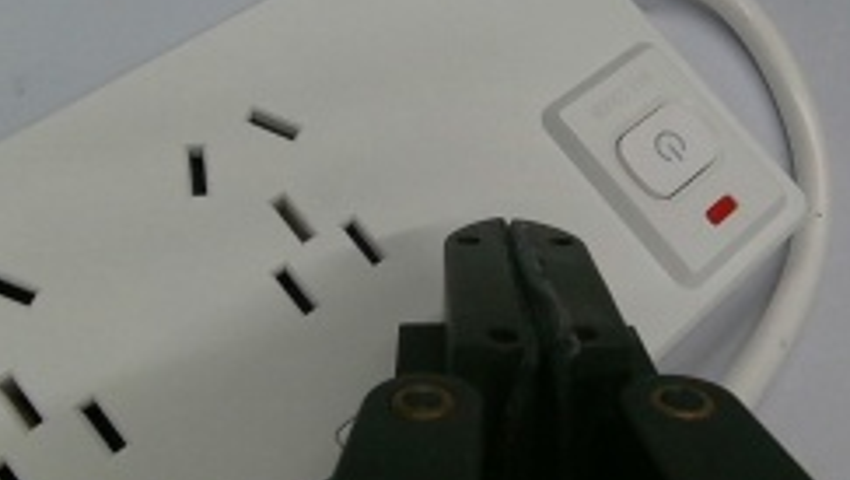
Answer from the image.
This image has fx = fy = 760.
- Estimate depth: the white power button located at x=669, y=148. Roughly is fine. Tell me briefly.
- Close to 13 cm.
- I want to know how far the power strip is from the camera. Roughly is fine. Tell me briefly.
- I'd estimate 10 cm.
